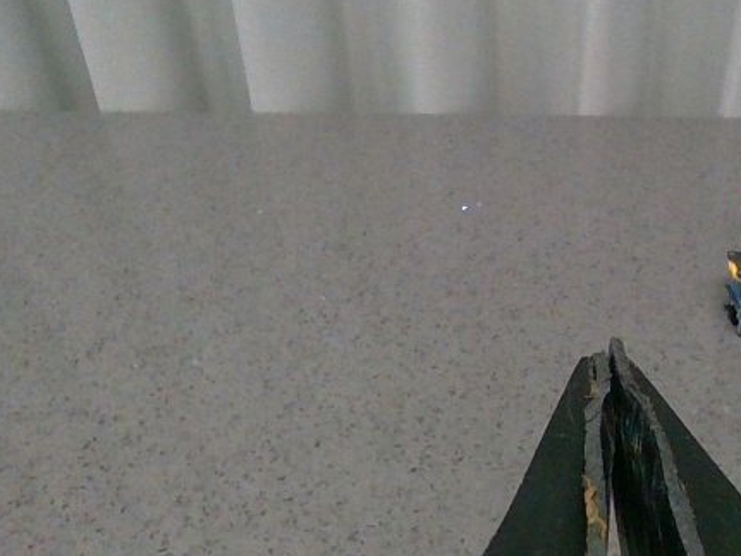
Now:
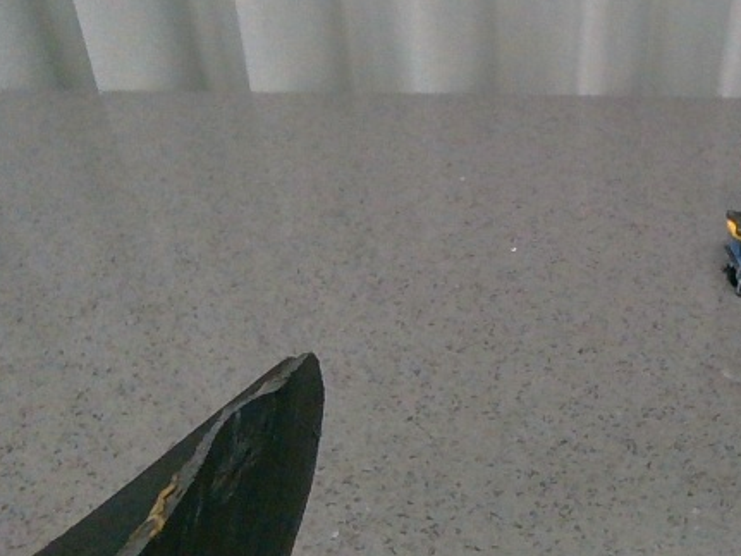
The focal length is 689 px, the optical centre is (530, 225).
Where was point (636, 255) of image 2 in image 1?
[638, 292]
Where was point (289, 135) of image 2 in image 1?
[291, 159]
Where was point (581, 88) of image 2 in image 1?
[583, 108]
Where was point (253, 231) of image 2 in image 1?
[256, 265]
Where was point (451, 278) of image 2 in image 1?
[453, 316]
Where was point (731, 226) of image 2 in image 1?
[732, 267]
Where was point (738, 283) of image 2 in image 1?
[739, 322]
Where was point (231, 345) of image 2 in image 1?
[236, 390]
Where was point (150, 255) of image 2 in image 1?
[154, 292]
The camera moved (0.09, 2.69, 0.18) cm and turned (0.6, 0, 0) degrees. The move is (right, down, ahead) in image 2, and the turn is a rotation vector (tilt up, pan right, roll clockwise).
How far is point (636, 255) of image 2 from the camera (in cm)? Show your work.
Match in image 1: (638, 292)
Lens distortion: small
With the camera's turn undone = (638, 292) rotated by (-0.6, 0, 0) degrees = (638, 299)
Parallax in y = 299 − 255 = 44 px
Pixels from centre = 299 − 225 = 74 px
Depth = (focal length × move down − pixels from centre × move ahead) / parallax = (689 × 2.69 − 74 × 0.18) / 44 = (1853.41 − 13.32) / 44 = 1840.09 / 44 = 41.8 cm
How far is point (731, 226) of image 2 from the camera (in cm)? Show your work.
Match in image 1: (732, 267)
Lens distortion: small
With the camera's turn undone = (732, 267) rotated by (-0.6, 0, 0) degrees = (732, 274)
Parallax in y = 274 − 226 = 48 px
Pixels from centre = 274 − 225 = 49 px
Depth = (focal length × move down − pixels from centre × move ahead) / parallax = (689 × 2.69 − 49 × 0.18) / 48 = (1853.41 − 8.82) / 48 = 1844.59 / 48 = 38.4 cm
